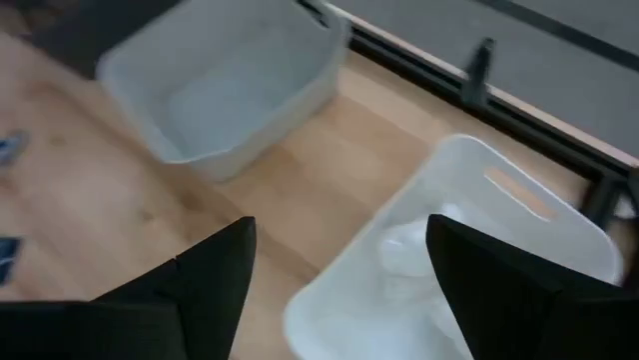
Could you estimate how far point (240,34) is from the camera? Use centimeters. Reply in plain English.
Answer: The depth is 35.8 cm.
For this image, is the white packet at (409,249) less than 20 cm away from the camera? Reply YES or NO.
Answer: NO
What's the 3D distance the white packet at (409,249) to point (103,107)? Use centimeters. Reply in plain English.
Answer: About 36.1 cm.
